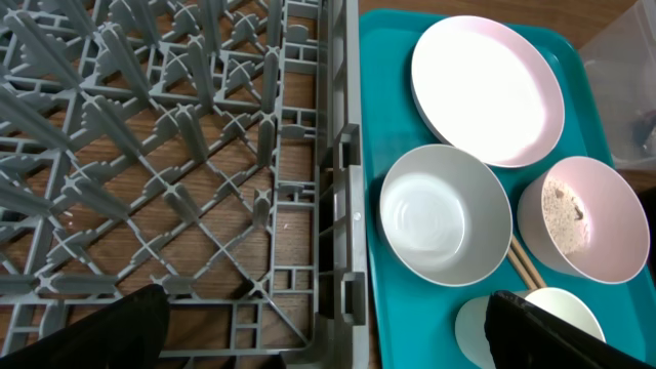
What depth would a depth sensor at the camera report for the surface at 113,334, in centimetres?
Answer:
7.2 centimeters
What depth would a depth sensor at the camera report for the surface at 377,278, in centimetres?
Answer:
29.5 centimeters
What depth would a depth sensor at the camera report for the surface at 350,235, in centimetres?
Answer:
20.2 centimeters
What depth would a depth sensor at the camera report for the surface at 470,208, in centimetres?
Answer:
31.5 centimeters
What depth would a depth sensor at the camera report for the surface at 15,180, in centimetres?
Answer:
24.0 centimeters
